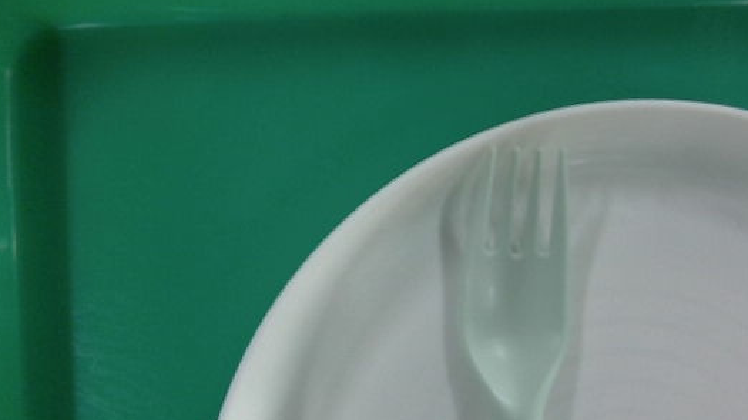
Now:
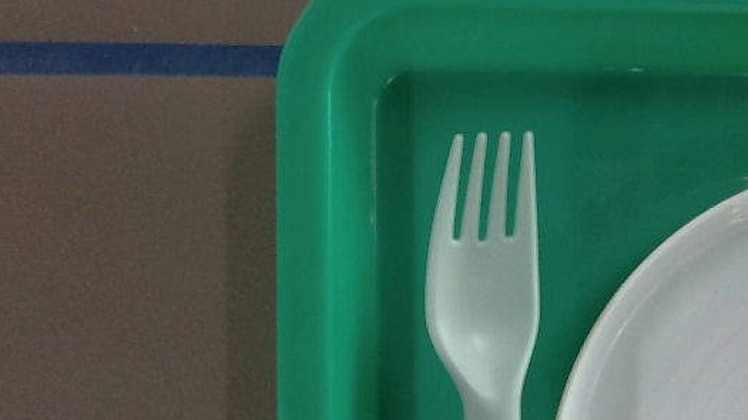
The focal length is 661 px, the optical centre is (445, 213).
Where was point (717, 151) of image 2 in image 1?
[468, 105]
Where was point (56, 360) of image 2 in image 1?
out of view
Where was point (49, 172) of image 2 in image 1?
out of view
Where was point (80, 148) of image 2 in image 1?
out of view
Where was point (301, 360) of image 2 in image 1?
out of view
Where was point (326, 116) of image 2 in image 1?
out of view
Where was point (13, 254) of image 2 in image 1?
out of view
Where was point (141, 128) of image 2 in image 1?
out of view
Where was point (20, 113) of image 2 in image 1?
out of view
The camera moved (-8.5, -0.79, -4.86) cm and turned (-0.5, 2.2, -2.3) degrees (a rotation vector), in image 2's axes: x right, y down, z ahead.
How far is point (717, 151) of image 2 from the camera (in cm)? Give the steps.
Match in image 1: (468, 105)
Lens distortion: small
Without the rotation = (468, 105) rotated by (0.5, -2.2, 2.3) degrees = (447, 100)
Disparity in x = 447 - 717 = -270 px
Pixels from centre = 447 - 445 = 2 px
Depth = (focal length * move right - pixels from centre * move ahead) / disparity = (661 * (-8.5) - 2 * (-4.86)) / (-270) = (-5618.5 - (-9.72)) / (-270) = -5608.78 / (-270) = 20.8 cm
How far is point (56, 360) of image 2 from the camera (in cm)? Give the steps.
Match in image 1: out of view, so can't triangulate
Estimated depth: about 19.8 cm
